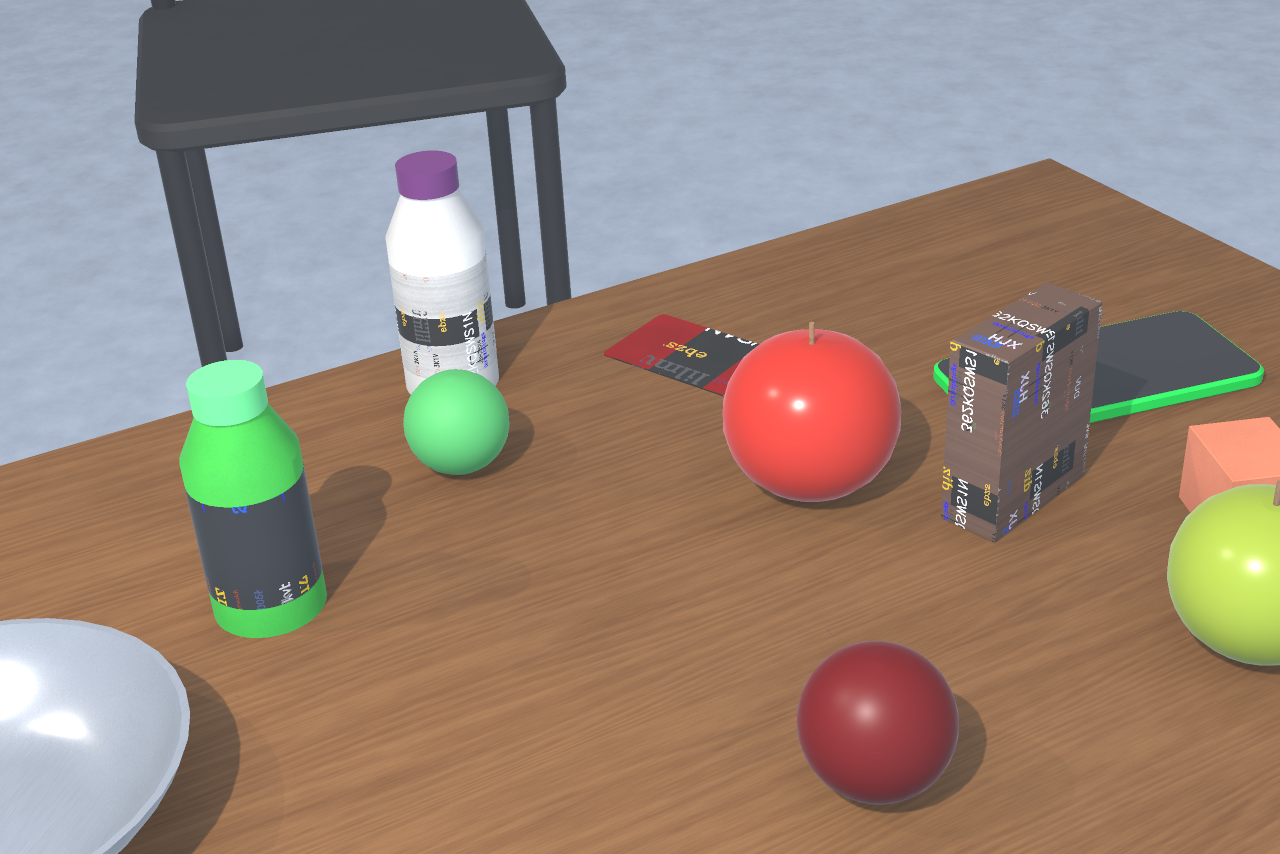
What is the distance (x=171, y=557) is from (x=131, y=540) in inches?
1.04

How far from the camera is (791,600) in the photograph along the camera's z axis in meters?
0.72

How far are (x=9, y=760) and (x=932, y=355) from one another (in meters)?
0.49

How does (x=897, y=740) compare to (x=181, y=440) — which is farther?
(x=181, y=440)

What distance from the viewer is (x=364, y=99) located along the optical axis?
1.70 m

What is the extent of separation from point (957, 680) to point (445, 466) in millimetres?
262

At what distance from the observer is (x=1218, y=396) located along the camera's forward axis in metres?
0.84

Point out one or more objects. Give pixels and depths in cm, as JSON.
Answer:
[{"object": "box", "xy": [1019, 409], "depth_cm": 71.5}, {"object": "ball", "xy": [877, 722], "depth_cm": 57.9}]

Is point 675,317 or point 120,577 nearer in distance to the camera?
point 120,577

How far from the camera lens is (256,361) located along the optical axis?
7.207 ft

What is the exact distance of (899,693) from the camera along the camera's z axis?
0.58m

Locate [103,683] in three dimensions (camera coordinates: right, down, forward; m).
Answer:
(-0.209, 0.100, 0.659)

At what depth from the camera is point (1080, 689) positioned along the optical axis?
0.66 m

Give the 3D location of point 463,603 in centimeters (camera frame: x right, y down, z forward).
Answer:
(-7.6, 7.6, 72.5)

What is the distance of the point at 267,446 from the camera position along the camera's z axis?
2.215ft

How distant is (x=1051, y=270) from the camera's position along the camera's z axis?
96.1cm

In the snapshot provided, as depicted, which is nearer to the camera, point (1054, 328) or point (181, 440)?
point (1054, 328)

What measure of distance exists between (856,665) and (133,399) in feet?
5.57
